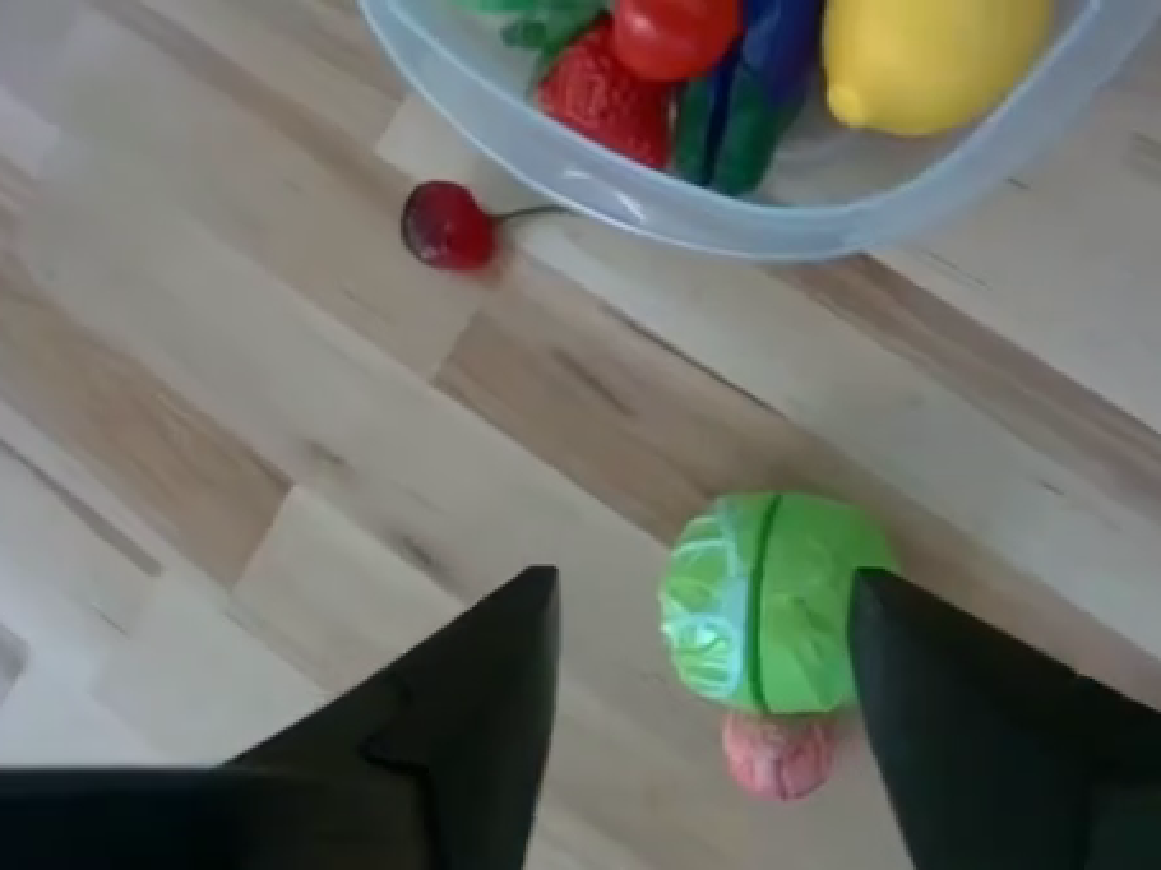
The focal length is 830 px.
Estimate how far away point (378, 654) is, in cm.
22.1
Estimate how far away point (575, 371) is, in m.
0.212
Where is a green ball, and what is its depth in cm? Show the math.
Position in the image: (769, 557)
Opposite edges: (737, 708), (802, 496)
Size in pixels = √((802 − 737)² + (708 − 496)²) = 222 px
Actual size ≈ 4.7 cm
Depth = focal length × actual size ÷ size in pixels = 830 × 4.7 ÷ 222 = 17.6 cm
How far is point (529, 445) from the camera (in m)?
0.214
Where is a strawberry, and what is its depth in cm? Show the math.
Position in the image: (598, 98)
Opposite edges: (563, 51), (666, 153)
Size in pixels = √((666 − 563)² + (153 − 51)²) = 145 px
Actual size ≈ 3.1 cm
Depth = focal length × actual size ÷ size in pixels = 830 × 3.1 ÷ 145 = 17.7 cm
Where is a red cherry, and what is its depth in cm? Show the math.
Position in the image: (450, 238)
Opposite edges: (401, 227), (493, 227)
Size in pixels = 493 − 401 = 92 px
Actual size ≈ 2.3 cm
Depth = focal length × actual size ÷ size in pixels = 830 × 2.3 ÷ 92 = 20.7 cm
